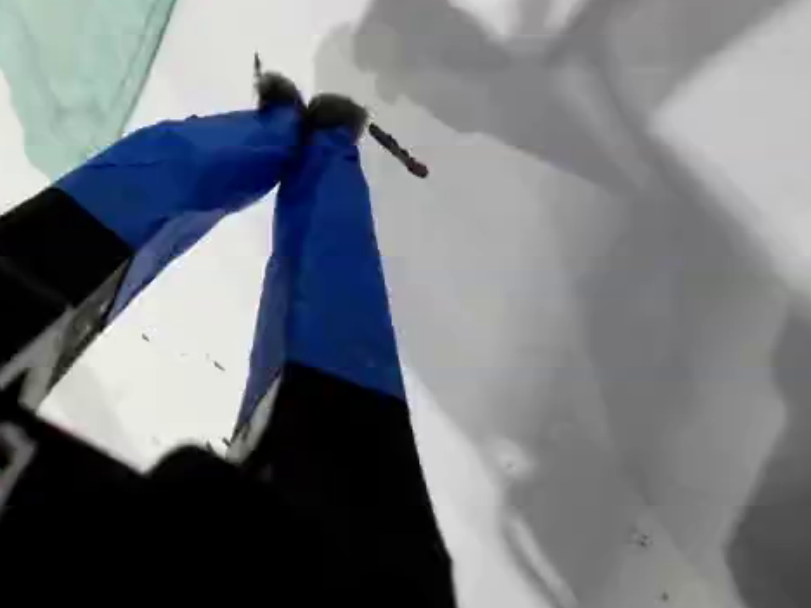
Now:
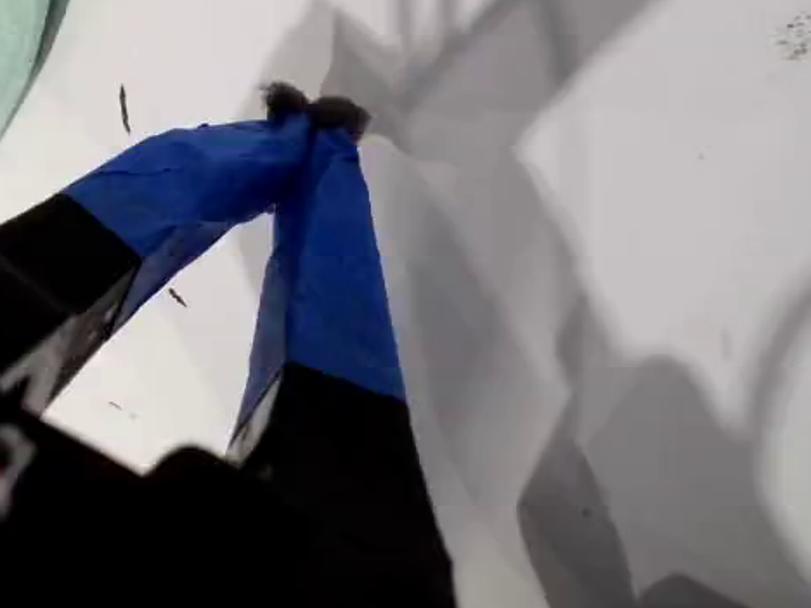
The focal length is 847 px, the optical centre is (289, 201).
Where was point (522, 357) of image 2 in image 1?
[713, 339]
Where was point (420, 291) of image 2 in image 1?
[573, 263]
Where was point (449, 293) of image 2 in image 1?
[610, 263]
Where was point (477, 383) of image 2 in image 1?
[655, 374]
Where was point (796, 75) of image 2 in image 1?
out of view
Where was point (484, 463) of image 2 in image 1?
[672, 473]
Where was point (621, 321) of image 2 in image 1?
out of view
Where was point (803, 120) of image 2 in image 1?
out of view
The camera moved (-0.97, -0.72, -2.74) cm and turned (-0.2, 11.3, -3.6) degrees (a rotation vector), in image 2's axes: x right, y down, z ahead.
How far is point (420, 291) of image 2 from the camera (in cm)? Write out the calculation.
In image 1: (573, 263)
Lens distortion: small
With the camera's turn undone = (573, 263) rotated by (0.2, -11.3, 3.6) degrees = (393, 269)
Disparity in x = 393 - 420 = -27 px
Pixels from centre = 393 - 289 = 104 px
Depth = (focal length * move right - pixels from centre * move ahead) / disparity = (847 * (-0.97) - 104 * (-2.74)) / (-27) = (-821.59 - (-284.96)) / (-27) = -536.63 / (-27) = 19.9 cm
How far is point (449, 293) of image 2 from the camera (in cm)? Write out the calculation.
In image 1: (610, 263)
Lens distortion: small
With the camera's turn undone = (610, 263) rotated by (0.2, -11.3, 3.6) degrees = (426, 271)
Disparity in x = 426 - 449 = -23 px
Pixels from centre = 426 - 289 = 137 px
Depth = (focal length * move right - pixels from centre * move ahead) / disparity = (847 * (-0.97) - 137 * (-2.74)) / (-23) = (-821.59 - (-375.38)) / (-23) = -446.21 / (-23) = 19.4 cm
